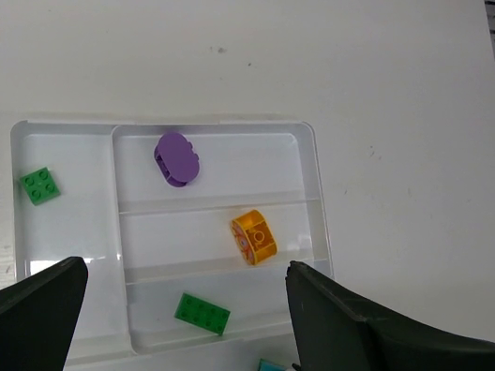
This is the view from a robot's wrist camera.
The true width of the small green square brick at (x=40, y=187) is 0.030 m.
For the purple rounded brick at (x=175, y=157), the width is 0.044 m.
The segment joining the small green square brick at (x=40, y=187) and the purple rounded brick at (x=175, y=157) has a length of 0.157 m.
